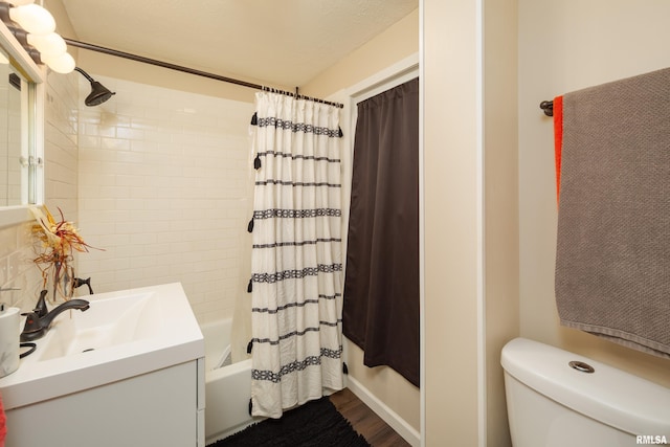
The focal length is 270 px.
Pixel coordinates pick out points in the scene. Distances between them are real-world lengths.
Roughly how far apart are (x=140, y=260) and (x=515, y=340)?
91.9 inches

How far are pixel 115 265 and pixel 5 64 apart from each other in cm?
146

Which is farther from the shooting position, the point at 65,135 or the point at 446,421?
the point at 65,135

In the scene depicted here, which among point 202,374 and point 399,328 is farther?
point 399,328

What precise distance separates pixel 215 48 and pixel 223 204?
3.77 ft

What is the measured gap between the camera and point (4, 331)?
2.17ft

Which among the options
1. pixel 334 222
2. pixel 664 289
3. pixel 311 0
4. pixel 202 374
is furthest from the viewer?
pixel 334 222

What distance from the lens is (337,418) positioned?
5.50 feet

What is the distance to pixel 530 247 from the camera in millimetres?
1021

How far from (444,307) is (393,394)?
38.5 inches

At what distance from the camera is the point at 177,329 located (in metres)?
0.95

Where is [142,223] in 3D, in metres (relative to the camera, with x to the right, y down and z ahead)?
(-1.43, 0.00, 2.02)

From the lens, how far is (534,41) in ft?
3.30

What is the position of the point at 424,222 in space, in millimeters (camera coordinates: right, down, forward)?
(350, -4, 1064)

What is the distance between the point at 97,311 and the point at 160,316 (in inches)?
15.0

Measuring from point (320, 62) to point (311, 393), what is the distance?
2.37 meters

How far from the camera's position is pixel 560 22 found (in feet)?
3.09

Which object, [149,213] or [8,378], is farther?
[149,213]

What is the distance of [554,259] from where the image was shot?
38.3 inches

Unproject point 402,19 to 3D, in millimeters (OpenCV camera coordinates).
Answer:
(389, -1177, 1568)

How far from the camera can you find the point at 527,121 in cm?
102

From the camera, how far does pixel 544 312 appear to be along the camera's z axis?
39.0 inches

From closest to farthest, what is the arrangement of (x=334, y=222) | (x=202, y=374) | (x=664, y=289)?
1. (x=664, y=289)
2. (x=202, y=374)
3. (x=334, y=222)
